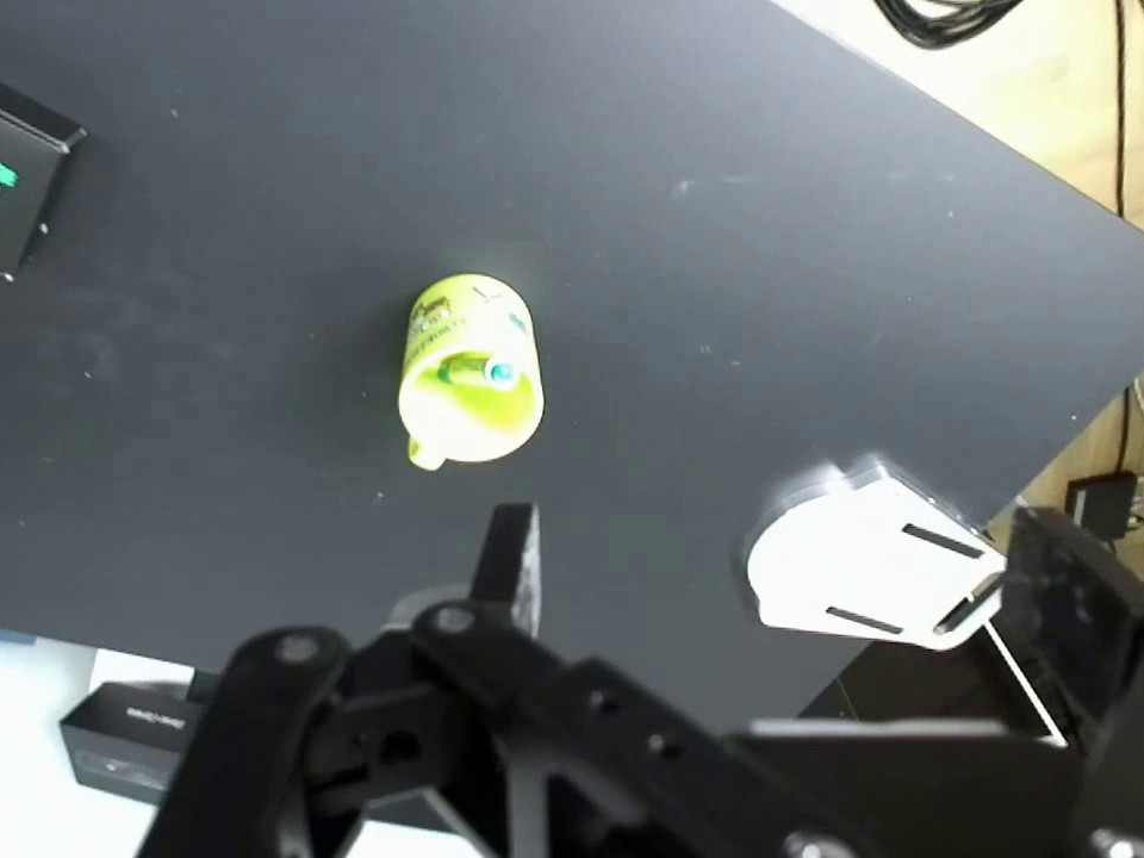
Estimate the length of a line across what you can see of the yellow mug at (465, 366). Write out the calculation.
Actual size ≈ 12.3 cm
Edge pixels: (452, 276), (480, 460)
Apparent size = √((480 - 452)² + (460 - 276)²) = 186 px
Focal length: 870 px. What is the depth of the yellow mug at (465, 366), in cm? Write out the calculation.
Depth = focal length · actual size / apparent size = 870 · 12.3 / 186 = 57.5 cm
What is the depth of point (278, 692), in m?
0.100
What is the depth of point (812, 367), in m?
0.675
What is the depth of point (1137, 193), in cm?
149.8
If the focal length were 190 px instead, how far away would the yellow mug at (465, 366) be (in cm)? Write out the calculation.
Depth = focal length · actual size / apparent size = 190 · 12.3 / 186 = 12.6 cm
